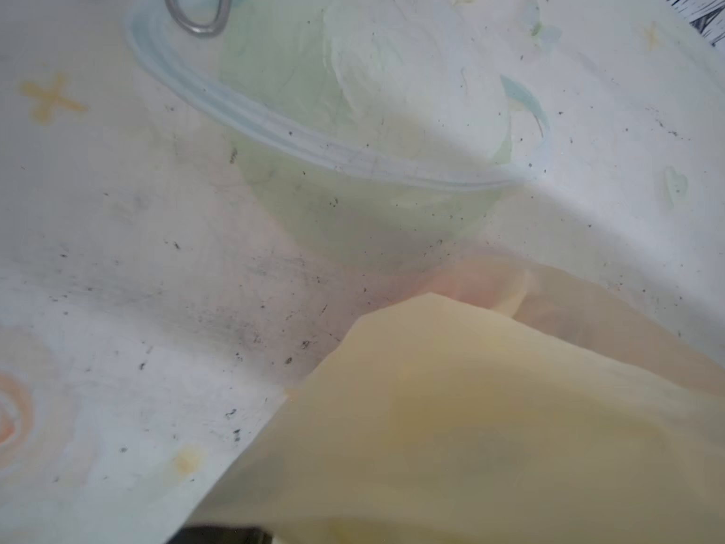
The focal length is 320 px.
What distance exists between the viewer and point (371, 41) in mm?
200

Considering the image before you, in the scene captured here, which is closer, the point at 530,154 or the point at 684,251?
the point at 530,154

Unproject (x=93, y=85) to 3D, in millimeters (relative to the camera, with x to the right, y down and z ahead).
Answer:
(-129, -84, 156)

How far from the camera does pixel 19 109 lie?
0.485ft

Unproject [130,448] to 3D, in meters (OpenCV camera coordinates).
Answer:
(-0.107, 0.076, 0.155)

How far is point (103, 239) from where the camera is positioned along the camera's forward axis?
0.155 metres

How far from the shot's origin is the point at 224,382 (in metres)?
0.167

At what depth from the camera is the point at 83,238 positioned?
0.153 meters

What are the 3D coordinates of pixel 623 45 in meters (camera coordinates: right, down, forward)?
(0.242, -0.195, 0.275)

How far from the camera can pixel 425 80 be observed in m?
0.210

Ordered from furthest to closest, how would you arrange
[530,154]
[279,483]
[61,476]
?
[530,154], [61,476], [279,483]

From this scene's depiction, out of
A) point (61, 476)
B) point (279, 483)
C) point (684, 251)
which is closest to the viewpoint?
point (279, 483)

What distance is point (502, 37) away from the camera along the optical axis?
232 millimetres

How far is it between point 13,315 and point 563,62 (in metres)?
0.381

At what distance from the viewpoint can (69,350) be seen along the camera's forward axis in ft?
0.491

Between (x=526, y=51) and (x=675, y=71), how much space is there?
19.5 centimetres

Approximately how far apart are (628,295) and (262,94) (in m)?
0.314

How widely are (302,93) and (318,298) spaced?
0.112 meters

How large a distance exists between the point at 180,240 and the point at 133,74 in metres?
0.081

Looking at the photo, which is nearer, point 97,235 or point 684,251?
point 97,235

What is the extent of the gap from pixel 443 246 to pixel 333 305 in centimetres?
8.2

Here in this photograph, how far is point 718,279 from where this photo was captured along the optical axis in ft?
0.979
